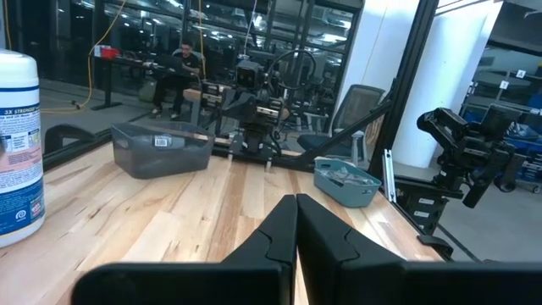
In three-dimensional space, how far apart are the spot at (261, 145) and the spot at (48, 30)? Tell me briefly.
Around 4.058 m.
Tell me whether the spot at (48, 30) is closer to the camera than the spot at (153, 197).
no
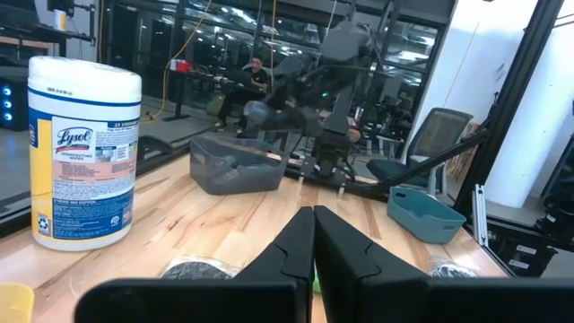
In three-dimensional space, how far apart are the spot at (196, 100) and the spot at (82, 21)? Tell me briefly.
Around 1.575 m.
